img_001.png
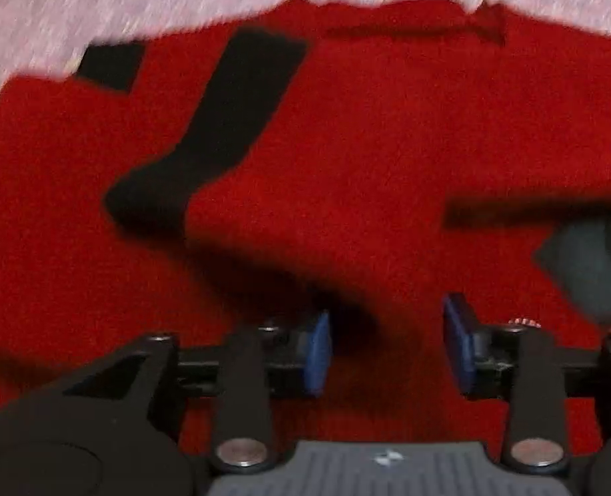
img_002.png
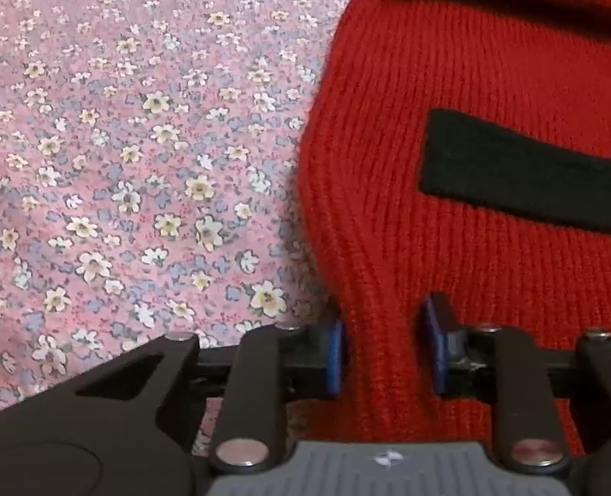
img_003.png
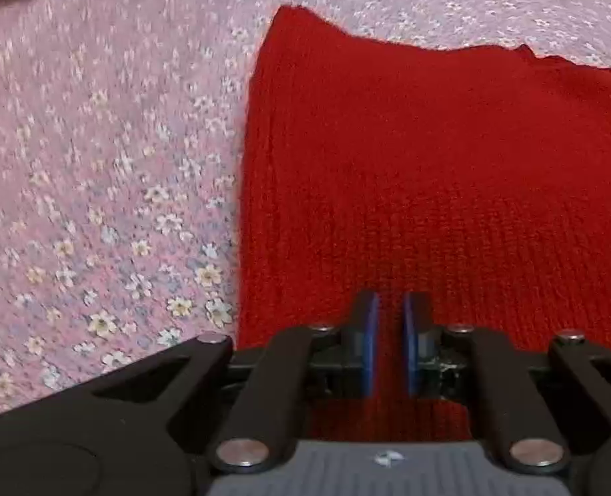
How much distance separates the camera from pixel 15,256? 20.6 cm
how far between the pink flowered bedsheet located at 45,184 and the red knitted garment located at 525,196 22.4 cm
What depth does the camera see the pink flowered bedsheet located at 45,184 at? 23.4 cm
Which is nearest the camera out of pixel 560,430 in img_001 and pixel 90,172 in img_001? pixel 560,430 in img_001
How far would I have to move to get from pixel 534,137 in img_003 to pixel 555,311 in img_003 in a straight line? 8.6 cm
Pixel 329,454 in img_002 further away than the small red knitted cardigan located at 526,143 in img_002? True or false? false
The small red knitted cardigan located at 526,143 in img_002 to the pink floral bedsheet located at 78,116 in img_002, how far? 20.4 cm
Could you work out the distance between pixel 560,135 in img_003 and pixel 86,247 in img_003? 21.4 cm
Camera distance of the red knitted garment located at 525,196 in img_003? 17.1 cm
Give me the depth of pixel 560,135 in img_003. 19.5 cm
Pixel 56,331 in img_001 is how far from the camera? 16.9 cm
